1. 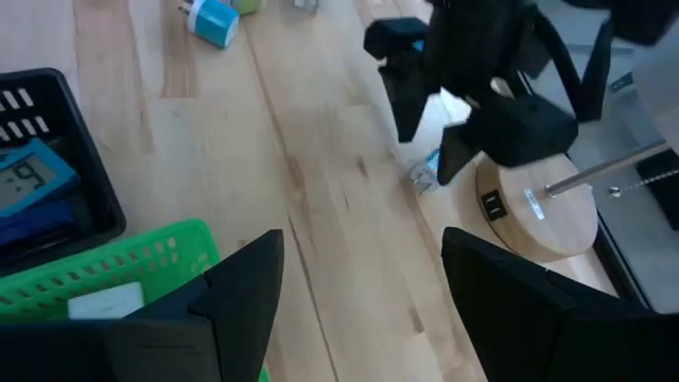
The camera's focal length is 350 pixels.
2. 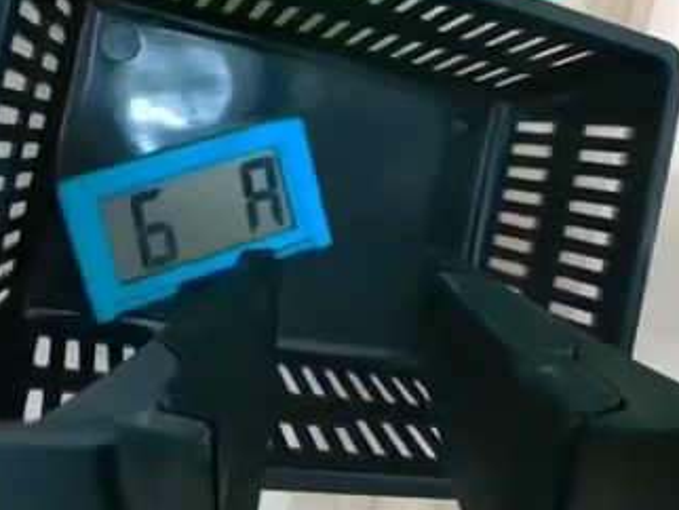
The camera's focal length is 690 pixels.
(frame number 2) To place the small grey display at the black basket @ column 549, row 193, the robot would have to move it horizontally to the right in the image.
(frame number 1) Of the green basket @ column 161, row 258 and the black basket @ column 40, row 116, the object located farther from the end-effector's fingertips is the black basket.
